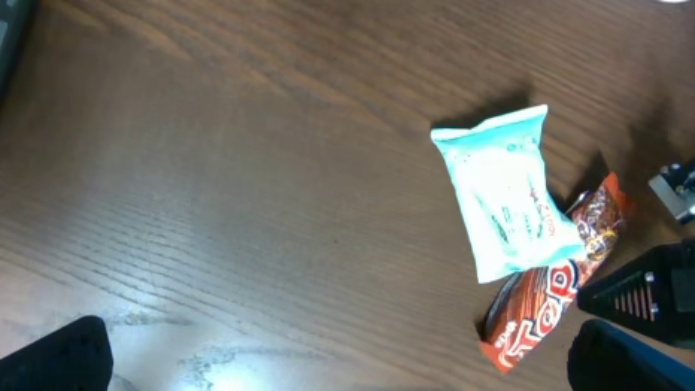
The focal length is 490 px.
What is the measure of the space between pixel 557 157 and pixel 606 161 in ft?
0.159

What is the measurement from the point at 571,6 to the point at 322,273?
30.1 centimetres

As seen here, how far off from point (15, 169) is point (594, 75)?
456 mm

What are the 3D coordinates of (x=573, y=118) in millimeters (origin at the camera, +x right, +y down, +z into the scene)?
(191, -65, 411)

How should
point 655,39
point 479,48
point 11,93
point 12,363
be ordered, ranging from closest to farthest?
point 12,363
point 11,93
point 479,48
point 655,39

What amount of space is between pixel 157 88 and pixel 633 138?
39.6 centimetres

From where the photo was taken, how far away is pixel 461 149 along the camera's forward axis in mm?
367

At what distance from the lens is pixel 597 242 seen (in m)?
0.402

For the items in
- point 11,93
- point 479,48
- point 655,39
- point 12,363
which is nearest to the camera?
point 12,363

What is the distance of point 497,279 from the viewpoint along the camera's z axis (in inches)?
16.22

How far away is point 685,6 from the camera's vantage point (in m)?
0.422

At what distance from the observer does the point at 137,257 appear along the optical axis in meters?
0.351

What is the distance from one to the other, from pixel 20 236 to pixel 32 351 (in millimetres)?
312

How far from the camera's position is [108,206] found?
0.343 metres

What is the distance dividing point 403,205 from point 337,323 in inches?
4.20

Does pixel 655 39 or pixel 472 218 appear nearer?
pixel 472 218

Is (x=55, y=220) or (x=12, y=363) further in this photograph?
(x=55, y=220)

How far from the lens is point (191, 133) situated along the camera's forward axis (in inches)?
13.73

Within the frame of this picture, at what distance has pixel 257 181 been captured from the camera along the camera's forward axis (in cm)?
36.2

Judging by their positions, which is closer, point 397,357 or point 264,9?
point 264,9

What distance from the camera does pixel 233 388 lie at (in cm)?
37.7

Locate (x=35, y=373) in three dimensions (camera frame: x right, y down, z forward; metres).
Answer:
(-0.049, 0.028, 0.076)

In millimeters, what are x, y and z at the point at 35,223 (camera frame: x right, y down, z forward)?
(-219, 19, 334)
